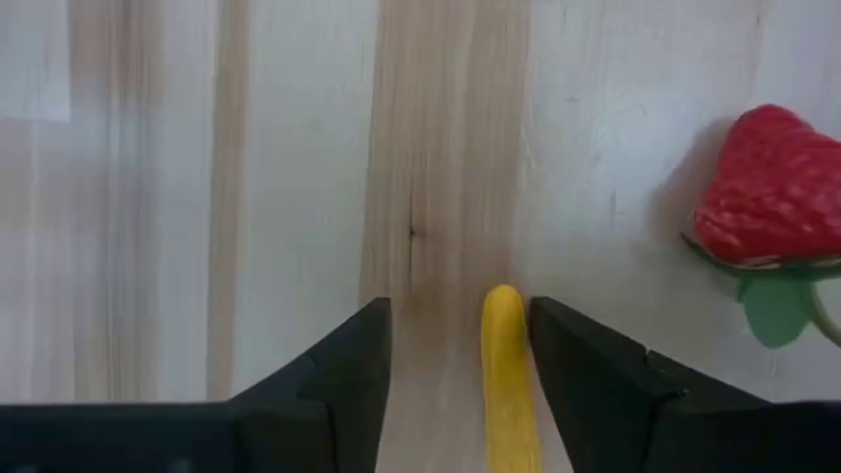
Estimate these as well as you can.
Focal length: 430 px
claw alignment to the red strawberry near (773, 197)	right: 2.1 in, up: 1.4 in
